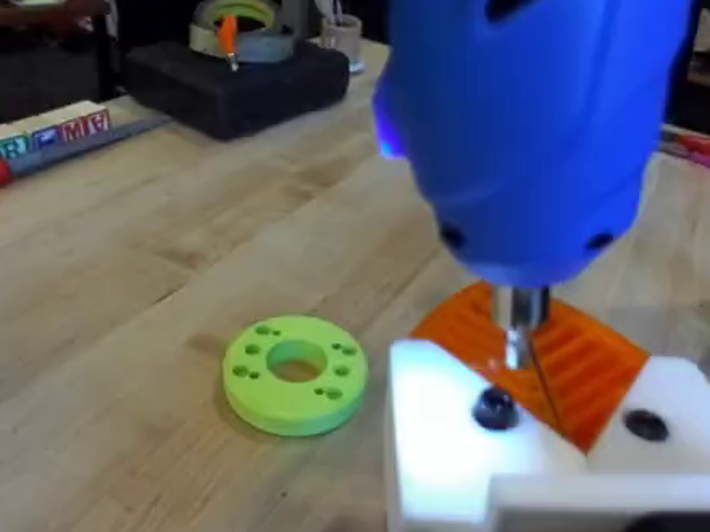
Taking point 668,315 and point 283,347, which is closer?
point 283,347

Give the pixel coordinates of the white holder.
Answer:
[580, 463]

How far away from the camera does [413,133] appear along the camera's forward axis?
99 mm

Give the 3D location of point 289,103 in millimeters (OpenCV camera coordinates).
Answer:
(-78, -194, 705)

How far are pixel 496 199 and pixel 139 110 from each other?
2.227 feet

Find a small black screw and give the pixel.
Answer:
(494, 408)

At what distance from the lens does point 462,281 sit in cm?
48.8

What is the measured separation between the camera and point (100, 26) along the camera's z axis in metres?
2.608

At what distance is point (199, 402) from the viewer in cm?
35.5

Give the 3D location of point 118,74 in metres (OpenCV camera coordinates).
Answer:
(-1.117, -0.904, 2.793)

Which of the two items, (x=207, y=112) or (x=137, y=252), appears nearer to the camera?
(x=137, y=252)

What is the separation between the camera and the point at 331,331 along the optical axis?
39.0cm

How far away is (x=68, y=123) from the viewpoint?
587mm

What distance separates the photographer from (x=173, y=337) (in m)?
0.398

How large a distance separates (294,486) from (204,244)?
239 mm

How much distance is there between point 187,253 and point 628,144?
0.426 m

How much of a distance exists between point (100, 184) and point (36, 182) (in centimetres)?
5.5

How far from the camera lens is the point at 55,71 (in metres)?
3.123
